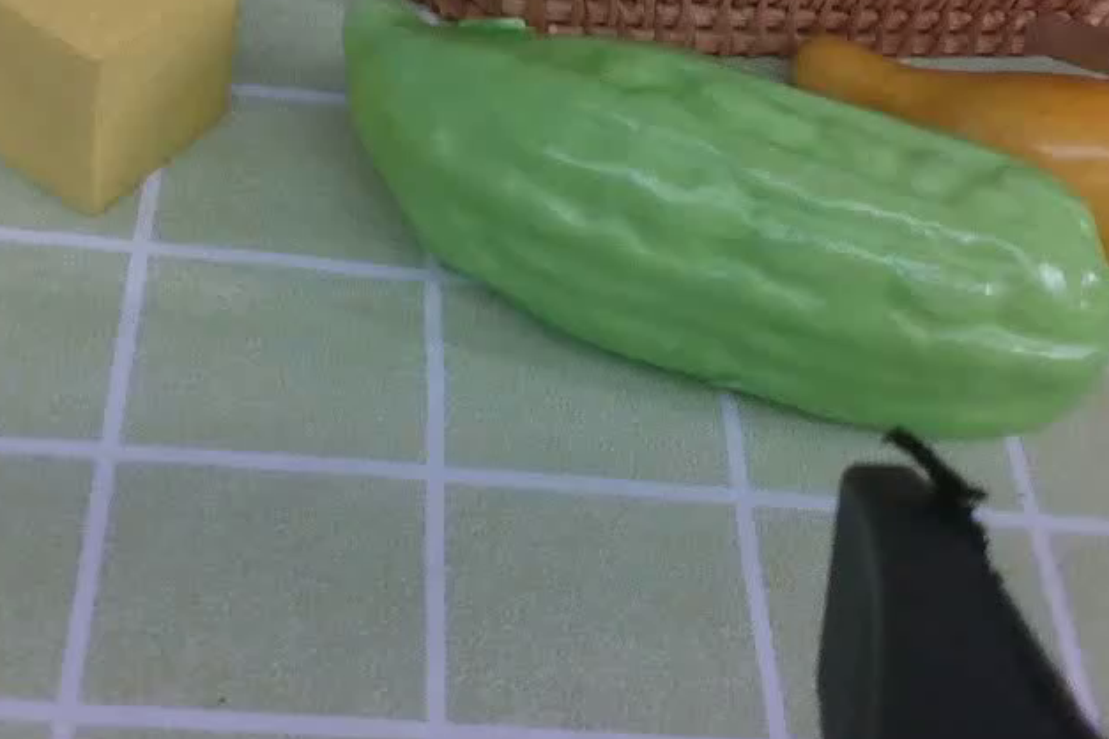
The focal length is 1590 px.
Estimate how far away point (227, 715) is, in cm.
20.7
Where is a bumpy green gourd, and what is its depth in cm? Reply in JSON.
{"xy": [807, 253], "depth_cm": 23.2}
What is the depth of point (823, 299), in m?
0.235
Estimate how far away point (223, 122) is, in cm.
27.8
